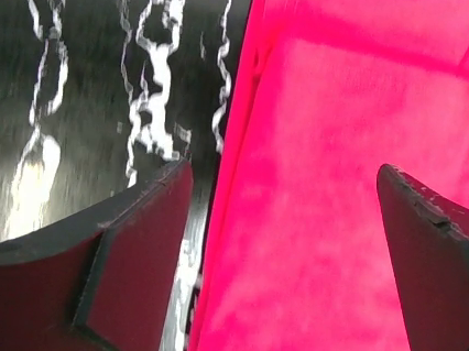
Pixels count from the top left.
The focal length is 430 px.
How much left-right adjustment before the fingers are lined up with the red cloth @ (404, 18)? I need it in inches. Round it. Right by 3in.
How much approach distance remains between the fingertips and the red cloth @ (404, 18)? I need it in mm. 152mm.
